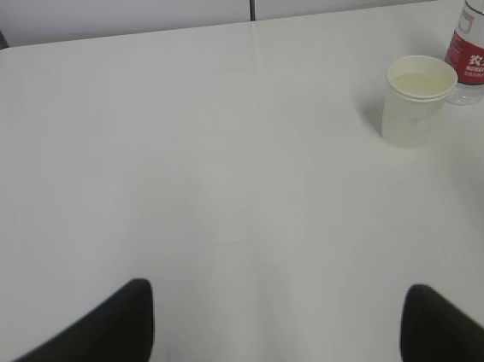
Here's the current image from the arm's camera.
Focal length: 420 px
Give the 3D distance separating the bottle at (481, 47) and the cup at (417, 101).
(1) 78 millimeters
(2) 110 millimeters
=> (2)
Need to know how long the cup is before moving on.
(1) 138 millimeters
(2) 96 millimeters
(3) 67 millimeters
(4) 47 millimeters
=> (2)
